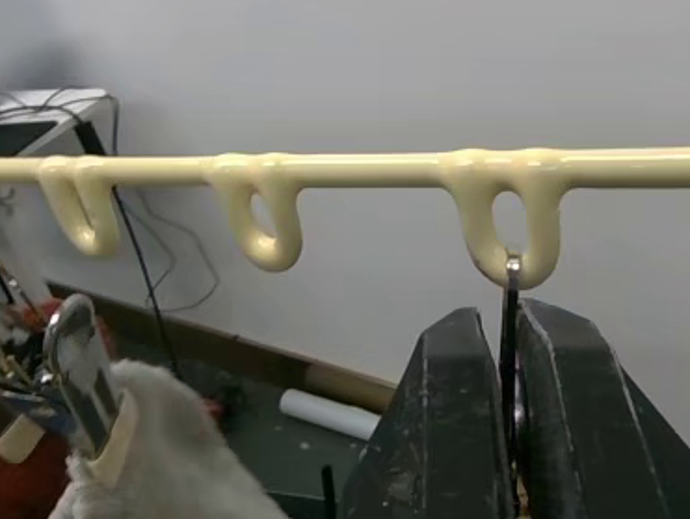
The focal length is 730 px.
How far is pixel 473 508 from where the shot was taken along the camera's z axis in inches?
2.40

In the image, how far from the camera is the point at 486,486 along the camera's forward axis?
63 mm

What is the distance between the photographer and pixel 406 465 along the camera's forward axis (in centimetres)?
6.8

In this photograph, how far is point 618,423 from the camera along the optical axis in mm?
68

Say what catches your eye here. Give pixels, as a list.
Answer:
- clip (506, 298)

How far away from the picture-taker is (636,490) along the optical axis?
0.06m

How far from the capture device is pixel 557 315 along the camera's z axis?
88 millimetres

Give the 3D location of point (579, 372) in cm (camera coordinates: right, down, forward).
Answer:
(2.5, 1.2, 7.5)

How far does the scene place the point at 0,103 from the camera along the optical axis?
111.5 cm

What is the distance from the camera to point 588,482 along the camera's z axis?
6.2 cm
